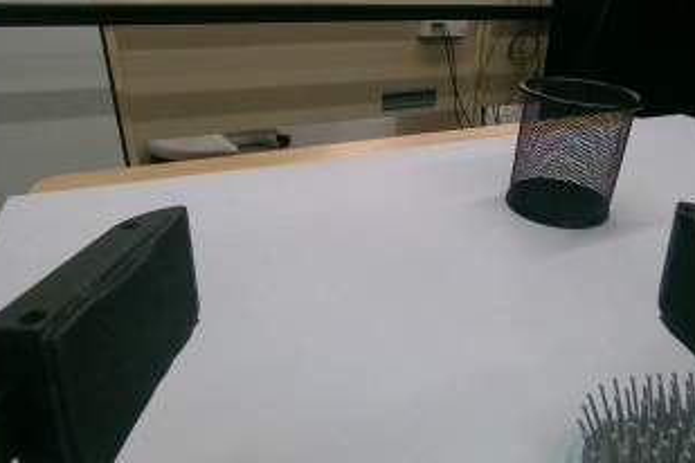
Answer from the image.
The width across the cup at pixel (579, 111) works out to 74 mm.
